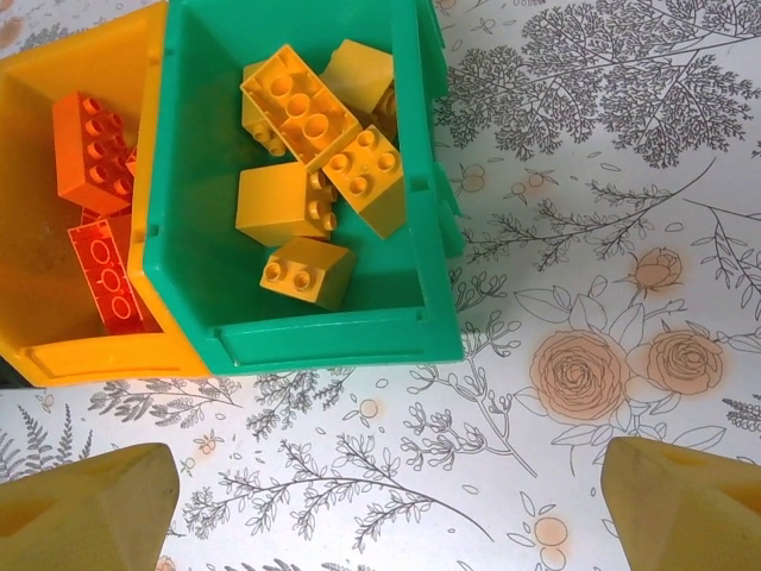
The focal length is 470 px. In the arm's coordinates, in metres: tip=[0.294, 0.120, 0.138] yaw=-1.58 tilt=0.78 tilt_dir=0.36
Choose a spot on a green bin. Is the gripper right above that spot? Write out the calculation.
Green bin: at (321, 343)
Going straight down, the gripper lands at: (482, 435)
Error right in the image: about -0.058 m
Error up in the image: about 0.039 m
Image right, in the arm's axes = (cos(yaw), sin(yaw)) = (cos(-1.58), sin(-1.58)) = (-0.009, -1.000)
Image up, in the arm's axes = (-sin(yaw), cos(yaw)) = (1.000, -0.009)
Move = error right * image right + error up * image up = -0.058 * (-0.009, -1.000) + 0.039 * (1.000, -0.009) = (0.040, 0.058) m
Goal = tip + move = (0.294, 0.120) + (0.040, 0.058) = (0.334, 0.178) m
Distance to move = sqrt(0.040^2 + 0.058^2) = 0.070 m
Lined up (within 0.02 m)? 0.070 >= 0.02, so no
